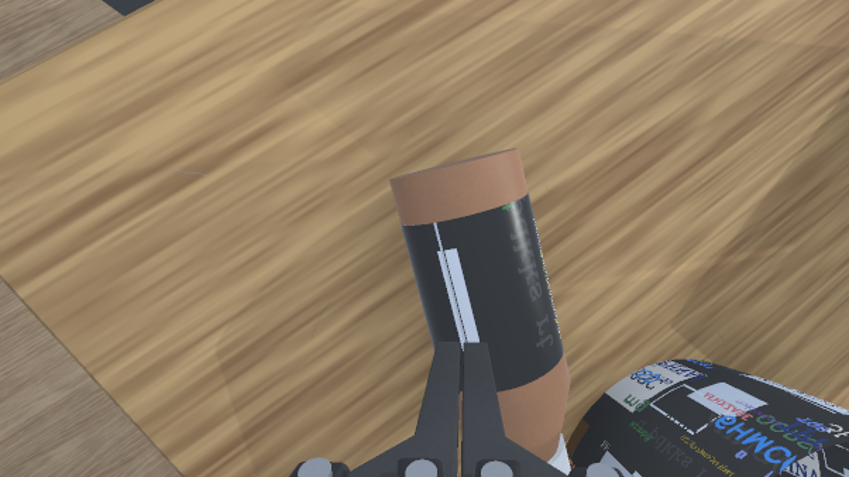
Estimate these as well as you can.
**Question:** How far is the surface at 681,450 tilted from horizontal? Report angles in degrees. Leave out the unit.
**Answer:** 86

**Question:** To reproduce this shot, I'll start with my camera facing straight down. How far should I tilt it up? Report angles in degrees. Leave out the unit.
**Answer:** 12

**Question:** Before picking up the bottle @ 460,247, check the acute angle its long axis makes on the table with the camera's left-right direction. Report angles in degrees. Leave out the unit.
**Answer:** 75

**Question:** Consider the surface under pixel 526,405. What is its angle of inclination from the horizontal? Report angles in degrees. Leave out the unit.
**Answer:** 2

